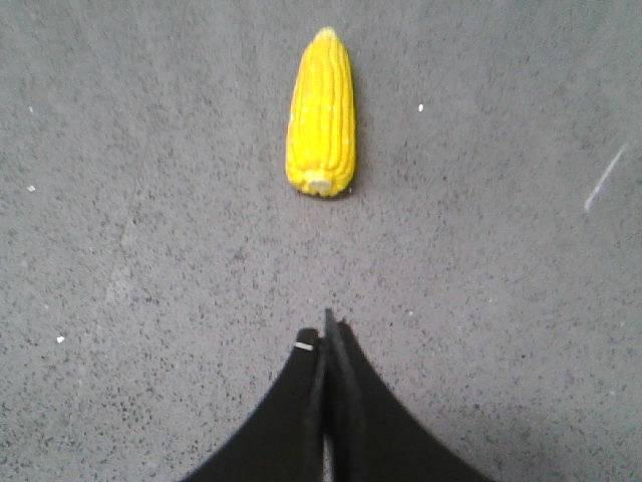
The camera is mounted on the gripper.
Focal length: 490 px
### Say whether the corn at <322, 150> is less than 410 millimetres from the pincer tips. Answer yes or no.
Yes

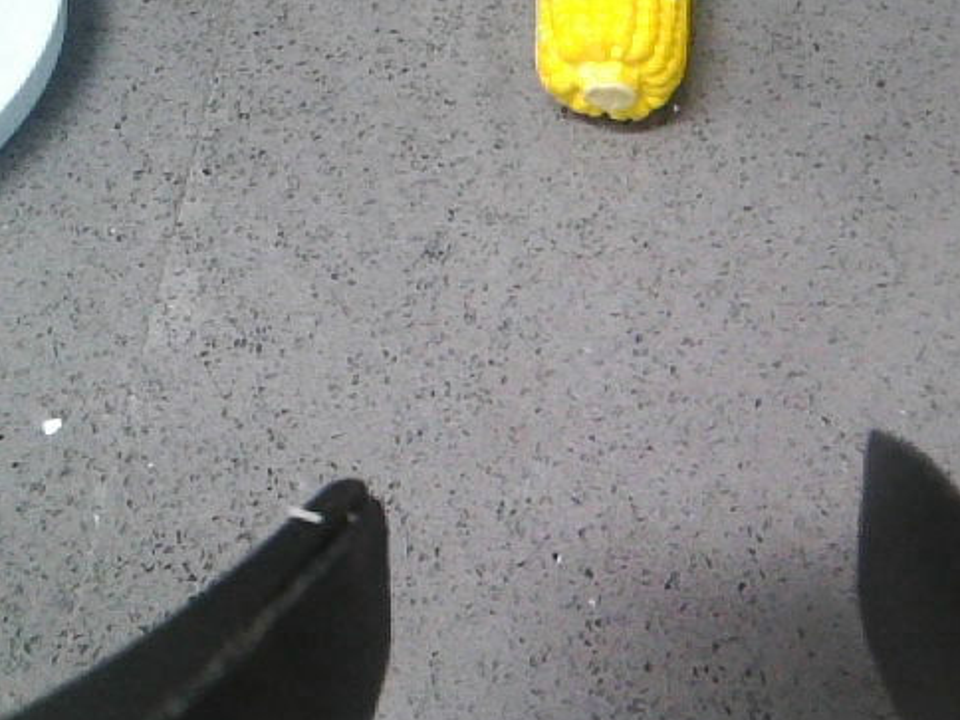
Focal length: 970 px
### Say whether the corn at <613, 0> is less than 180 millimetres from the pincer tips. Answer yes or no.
No

